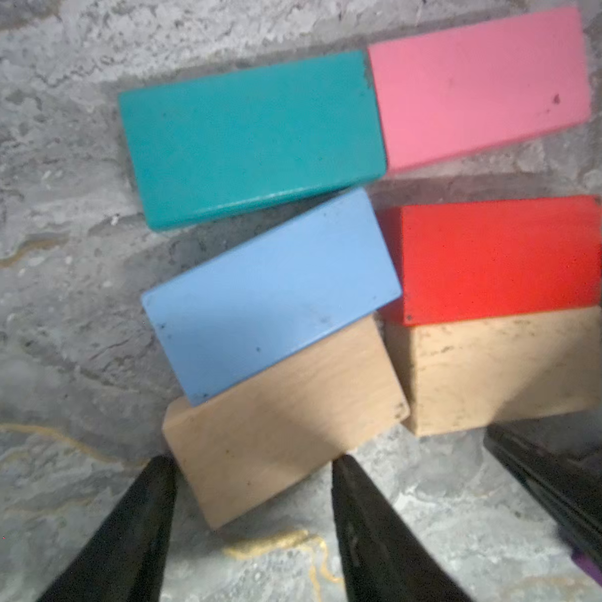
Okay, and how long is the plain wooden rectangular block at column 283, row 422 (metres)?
roughly 0.059 m
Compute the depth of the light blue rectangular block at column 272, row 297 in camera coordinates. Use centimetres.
roughly 8.2 cm
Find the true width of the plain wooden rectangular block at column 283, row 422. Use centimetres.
roughly 2.9 cm
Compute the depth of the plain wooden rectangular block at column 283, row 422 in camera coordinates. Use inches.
roughly 3.4 in
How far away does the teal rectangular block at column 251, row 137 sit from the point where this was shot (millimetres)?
roughly 78 mm
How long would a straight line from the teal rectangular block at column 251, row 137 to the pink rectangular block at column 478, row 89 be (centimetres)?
roughly 5.9 cm
